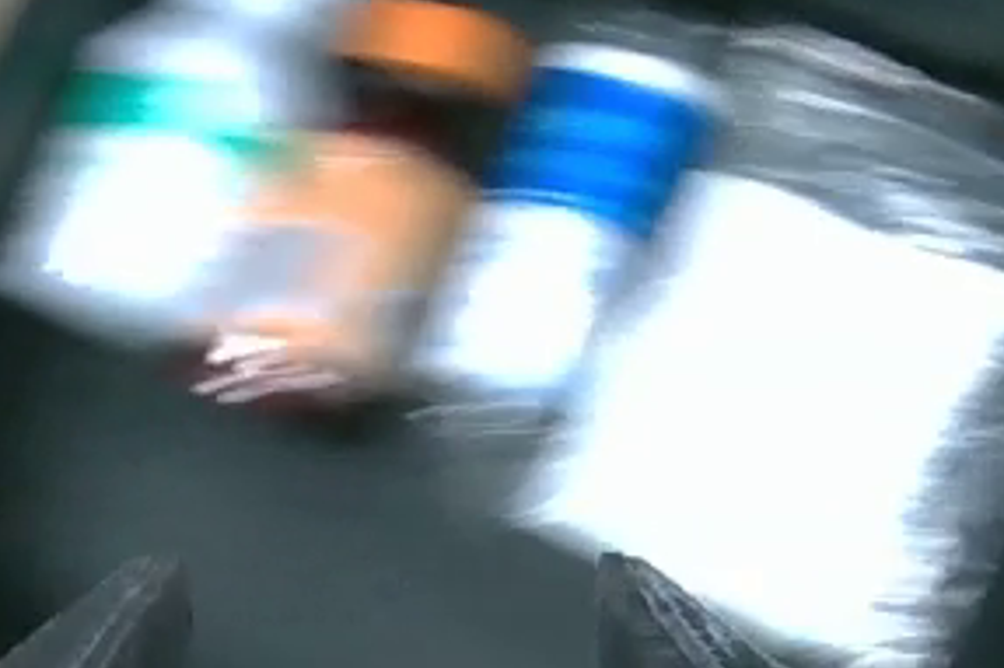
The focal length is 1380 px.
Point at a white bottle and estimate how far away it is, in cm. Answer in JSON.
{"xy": [187, 103], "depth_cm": 31.2}
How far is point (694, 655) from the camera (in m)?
0.109
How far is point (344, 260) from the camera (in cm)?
29.6
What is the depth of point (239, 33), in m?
0.318
